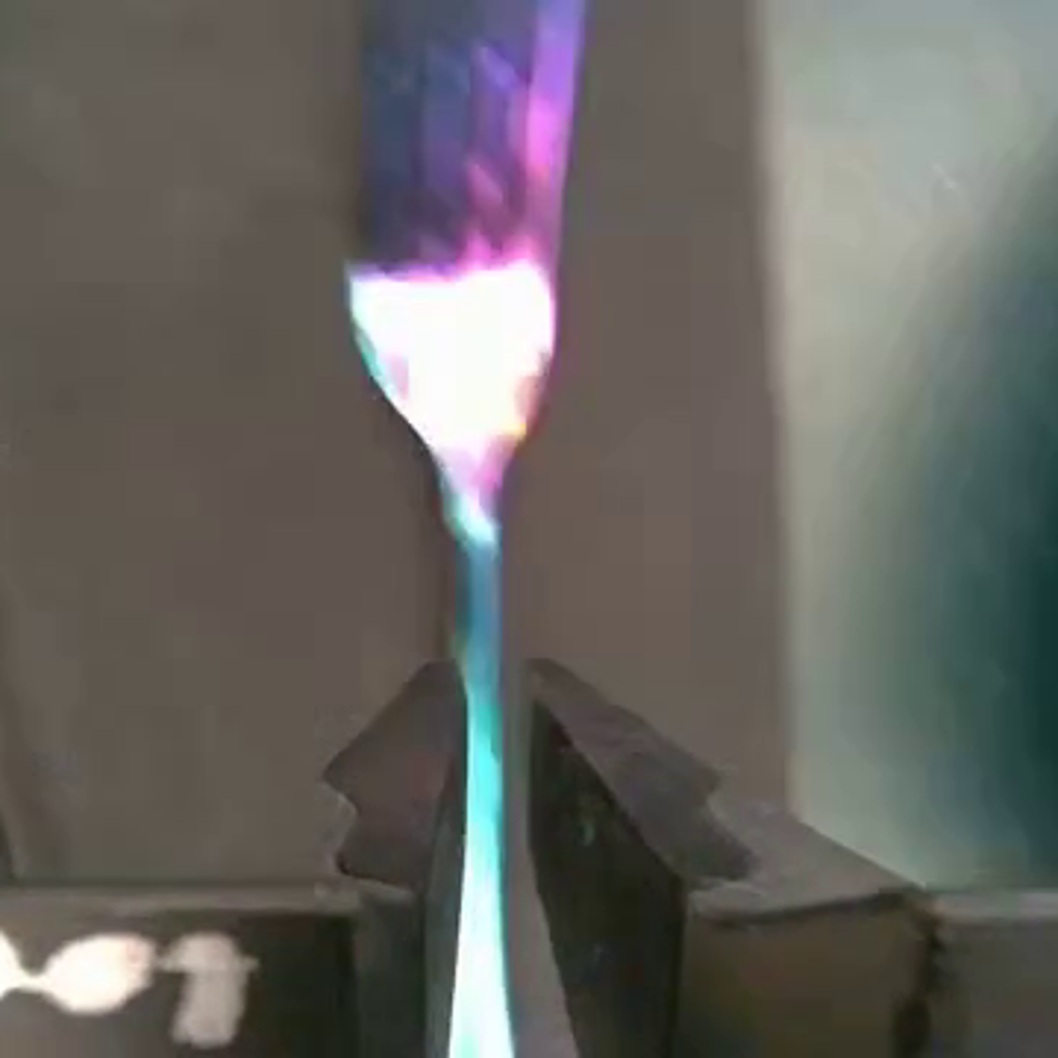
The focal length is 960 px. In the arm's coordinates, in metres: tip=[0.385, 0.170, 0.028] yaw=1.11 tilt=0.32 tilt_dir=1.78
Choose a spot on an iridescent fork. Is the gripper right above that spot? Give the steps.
Iridescent fork: at (462, 324)
Spot straight below the gripper: (449, 655)
Error right in the image ≈ -0.001 m
Error up in the image ≈ 0.044 m
Image right, in the arm's axes = (cos(yaw), sin(yaw)) = (cos(1.11), sin(1.11)) = (0.445, 0.896)
Image up, in the arm's axes = (-sin(yaw), cos(yaw)) = (-0.896, 0.445)
Move = error right × image right + error up × image up = -0.001 × (0.445, 0.896) + 0.044 × (-0.896, 0.445) = (-0.040, 0.019) m
New position = tip + move = (0.385, 0.170) + (-0.040, 0.019) = (0.345, 0.189) m
Distance to move = √((-0.040)² + 0.019²) = 0.044 m
Lined up (within 0.02 m)? 0.044 ≥ 0.02, so no
